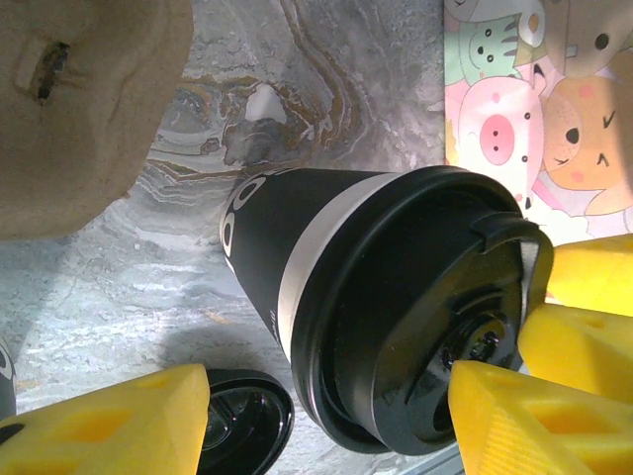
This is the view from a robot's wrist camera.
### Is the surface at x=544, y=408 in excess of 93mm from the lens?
No

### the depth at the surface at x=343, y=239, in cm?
9.6cm

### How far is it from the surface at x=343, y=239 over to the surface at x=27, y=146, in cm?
11.3cm

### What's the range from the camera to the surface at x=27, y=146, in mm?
128mm

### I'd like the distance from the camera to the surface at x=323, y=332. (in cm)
9.4cm

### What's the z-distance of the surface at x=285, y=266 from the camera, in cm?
11.1cm

